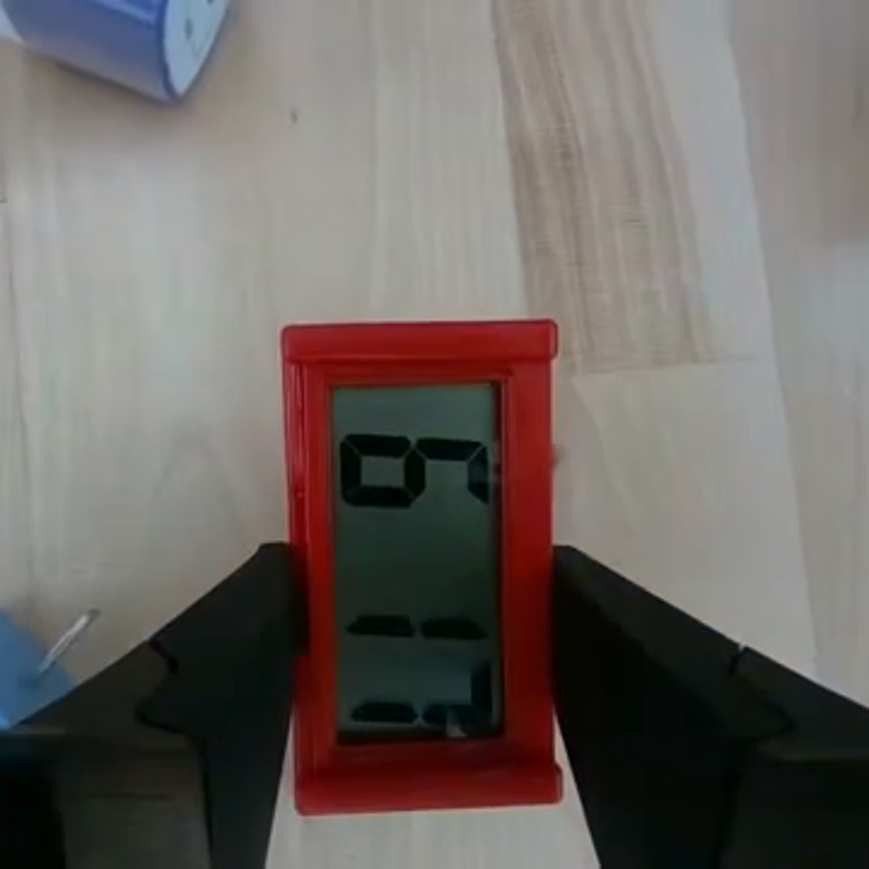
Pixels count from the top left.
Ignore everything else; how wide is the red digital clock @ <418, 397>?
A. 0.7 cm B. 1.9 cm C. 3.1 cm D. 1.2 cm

C. 3.1 cm

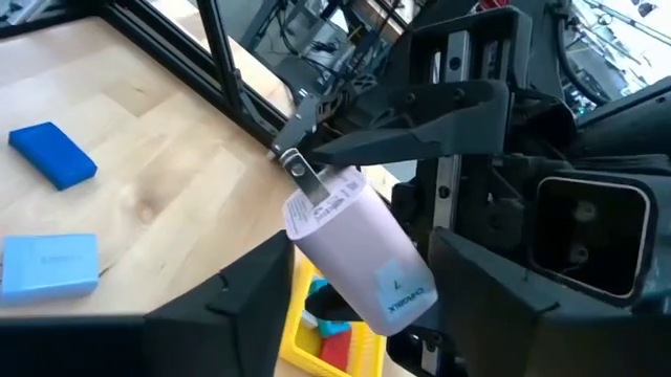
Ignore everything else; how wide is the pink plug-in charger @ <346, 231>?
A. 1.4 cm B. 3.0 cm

B. 3.0 cm

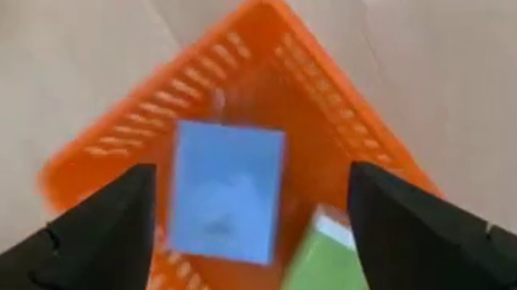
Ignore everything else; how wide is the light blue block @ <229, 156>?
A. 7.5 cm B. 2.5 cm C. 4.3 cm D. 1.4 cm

C. 4.3 cm

